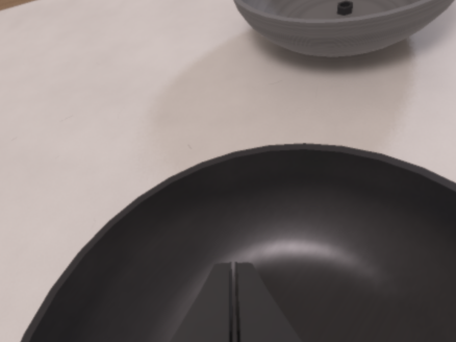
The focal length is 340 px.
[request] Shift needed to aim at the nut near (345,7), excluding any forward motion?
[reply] right by 7.5 centimetres, up by 9.8 centimetres
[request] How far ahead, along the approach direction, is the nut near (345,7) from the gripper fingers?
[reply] around 14.8 centimetres
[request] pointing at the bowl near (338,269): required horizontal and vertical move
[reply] right by 3.8 centimetres, down by 0.9 centimetres
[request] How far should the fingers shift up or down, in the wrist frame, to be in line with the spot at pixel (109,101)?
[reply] up by 3.8 centimetres
